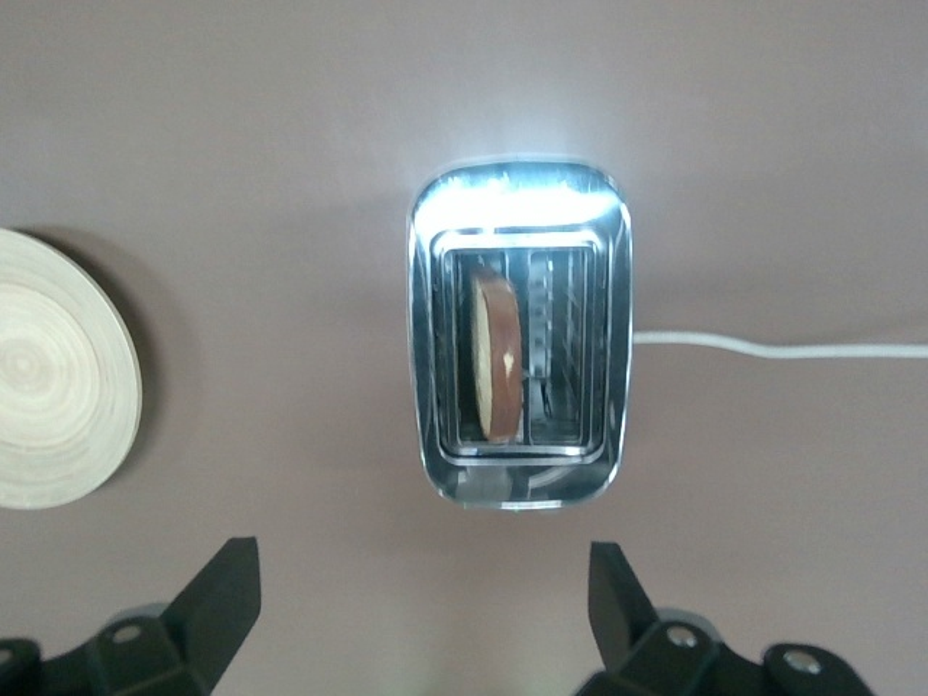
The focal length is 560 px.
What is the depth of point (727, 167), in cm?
52.3
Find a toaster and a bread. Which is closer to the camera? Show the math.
Toaster: at (519, 245), depth ~ 37.2 cm
Bread: at (495, 329), depth ~ 33.5 cm
Comparison: 33.5 < 37.2
Closer: bread
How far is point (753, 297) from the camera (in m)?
0.55
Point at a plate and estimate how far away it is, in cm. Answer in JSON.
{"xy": [68, 361], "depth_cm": 59.2}
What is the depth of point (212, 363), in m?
0.60
